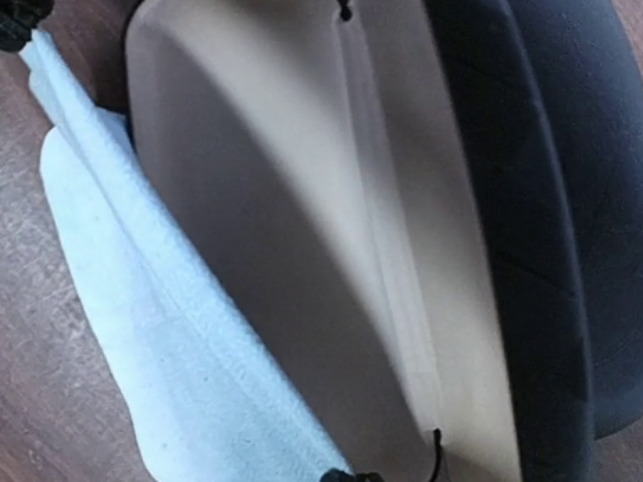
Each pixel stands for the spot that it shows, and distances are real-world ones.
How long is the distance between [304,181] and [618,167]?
0.274 feet

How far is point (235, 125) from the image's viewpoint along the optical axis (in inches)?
4.61

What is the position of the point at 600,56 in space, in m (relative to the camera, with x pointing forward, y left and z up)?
(0.107, -0.077, 0.051)

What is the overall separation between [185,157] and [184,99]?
15 mm

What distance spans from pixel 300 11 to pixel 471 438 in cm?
10.8

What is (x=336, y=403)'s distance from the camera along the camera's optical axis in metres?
0.12

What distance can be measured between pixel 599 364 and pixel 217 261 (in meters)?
0.10

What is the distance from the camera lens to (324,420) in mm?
116

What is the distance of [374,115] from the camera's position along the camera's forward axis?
110 mm

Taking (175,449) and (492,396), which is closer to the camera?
(492,396)

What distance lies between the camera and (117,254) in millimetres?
119

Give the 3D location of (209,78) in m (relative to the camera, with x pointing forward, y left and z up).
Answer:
(0.114, 0.029, 0.042)

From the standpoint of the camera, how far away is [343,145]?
4.63 inches

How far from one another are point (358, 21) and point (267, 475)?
120 mm

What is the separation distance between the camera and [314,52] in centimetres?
11.5

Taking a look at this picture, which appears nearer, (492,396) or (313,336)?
(492,396)

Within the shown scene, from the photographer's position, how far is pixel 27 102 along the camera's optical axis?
0.403 feet

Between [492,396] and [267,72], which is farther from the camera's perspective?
[267,72]

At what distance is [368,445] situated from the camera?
0.12m

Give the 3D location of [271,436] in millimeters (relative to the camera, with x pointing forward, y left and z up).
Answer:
(114, 13, -50)
